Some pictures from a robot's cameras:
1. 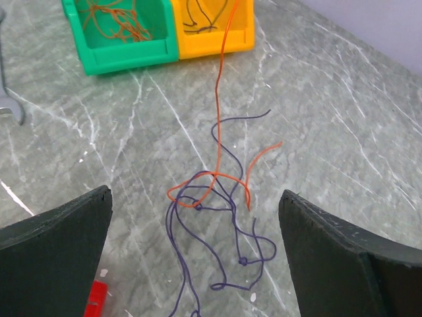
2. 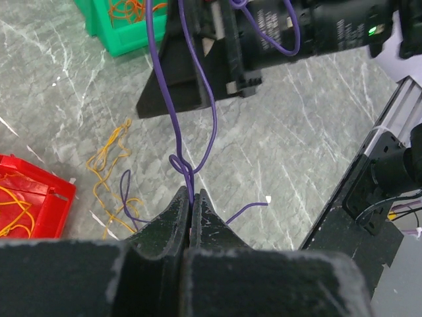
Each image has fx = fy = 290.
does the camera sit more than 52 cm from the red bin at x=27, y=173 No.
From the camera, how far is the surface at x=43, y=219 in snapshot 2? 24.5 cm.
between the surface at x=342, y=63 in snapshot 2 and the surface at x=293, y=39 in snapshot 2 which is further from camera The surface at x=342, y=63 in snapshot 2.
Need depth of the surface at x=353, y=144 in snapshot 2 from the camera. 48.5 cm.
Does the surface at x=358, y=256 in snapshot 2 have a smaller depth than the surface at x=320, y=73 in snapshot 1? Yes.
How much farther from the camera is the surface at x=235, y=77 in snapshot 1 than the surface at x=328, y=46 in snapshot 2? 20.5 cm.
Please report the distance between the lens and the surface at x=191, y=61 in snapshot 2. 21.7 cm.
